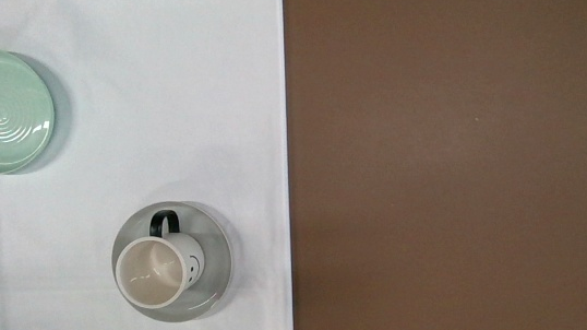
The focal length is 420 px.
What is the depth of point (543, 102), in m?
0.62
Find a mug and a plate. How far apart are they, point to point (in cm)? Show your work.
Mug: pixel (158, 266), depth ≈ 59.5 cm
Plate: pixel (25, 96), depth ≈ 63.6 cm
Gap in the image plane ≈ 33.5 cm
Depth gap = 63.6 - 59.5 = 4.1 cm
Total distance = √(gap in the image plane² + depth gap²) = √(33.5² + 4.1²) = 33.7 cm
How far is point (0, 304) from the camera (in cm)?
66.7
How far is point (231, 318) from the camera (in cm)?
65.3
